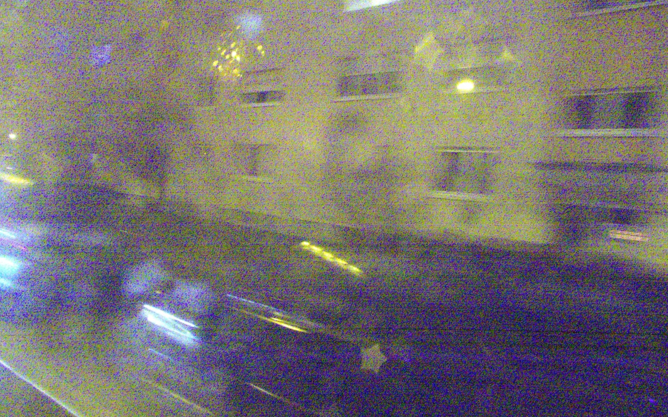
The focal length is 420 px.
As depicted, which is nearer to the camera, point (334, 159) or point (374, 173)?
point (374, 173)

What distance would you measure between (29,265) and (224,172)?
12948 mm

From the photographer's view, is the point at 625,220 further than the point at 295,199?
No

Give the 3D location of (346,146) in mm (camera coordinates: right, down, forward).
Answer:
(423, -1918, 13473)

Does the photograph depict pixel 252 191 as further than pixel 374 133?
Yes

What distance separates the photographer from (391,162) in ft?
40.9

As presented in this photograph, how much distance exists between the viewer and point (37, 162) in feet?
81.7

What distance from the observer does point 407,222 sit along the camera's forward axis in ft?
39.0

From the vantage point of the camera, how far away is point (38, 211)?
5.84 meters

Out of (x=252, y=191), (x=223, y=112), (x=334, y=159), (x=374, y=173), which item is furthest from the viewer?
(x=223, y=112)

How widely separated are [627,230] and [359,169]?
7.39 m

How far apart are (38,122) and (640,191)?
28.5 meters

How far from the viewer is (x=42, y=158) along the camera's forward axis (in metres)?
25.0

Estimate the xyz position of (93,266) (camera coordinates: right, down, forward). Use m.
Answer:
(-2.80, 0.65, 5.04)

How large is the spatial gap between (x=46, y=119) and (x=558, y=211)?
2702 cm

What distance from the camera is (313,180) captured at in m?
14.3

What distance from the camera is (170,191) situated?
19628 millimetres

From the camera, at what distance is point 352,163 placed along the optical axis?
13490 millimetres

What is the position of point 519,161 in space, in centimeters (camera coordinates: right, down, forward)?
(460, -112, 1011)

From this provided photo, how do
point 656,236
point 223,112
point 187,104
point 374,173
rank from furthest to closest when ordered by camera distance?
point 187,104 → point 223,112 → point 374,173 → point 656,236

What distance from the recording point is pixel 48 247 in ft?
15.5

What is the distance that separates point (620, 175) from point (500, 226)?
9.83 ft

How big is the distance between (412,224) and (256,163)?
7.70 metres
